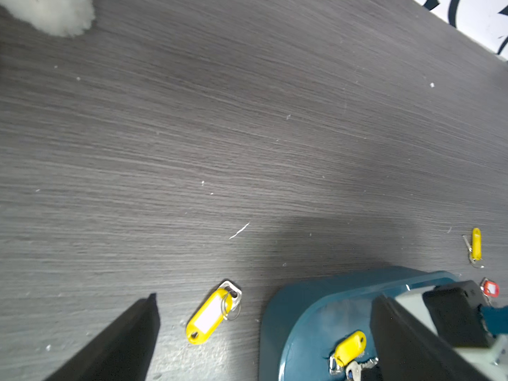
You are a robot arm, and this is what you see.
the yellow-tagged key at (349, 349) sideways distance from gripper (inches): 4.0 right
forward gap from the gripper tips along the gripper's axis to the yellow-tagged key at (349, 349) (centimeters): 9.4
